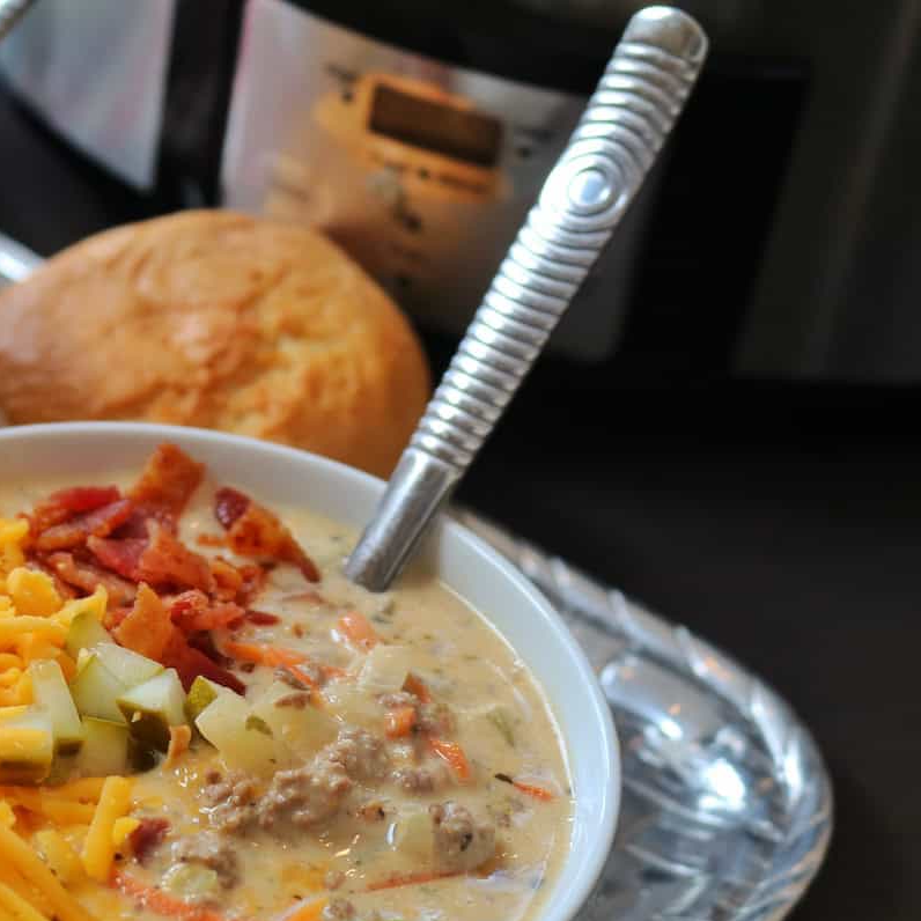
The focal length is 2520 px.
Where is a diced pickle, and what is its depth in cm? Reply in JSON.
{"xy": [237, 735], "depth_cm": 32.6}
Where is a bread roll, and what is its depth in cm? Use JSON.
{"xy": [207, 339], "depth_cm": 43.2}
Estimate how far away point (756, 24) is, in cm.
41.6
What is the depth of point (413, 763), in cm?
33.3
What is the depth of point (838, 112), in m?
0.424
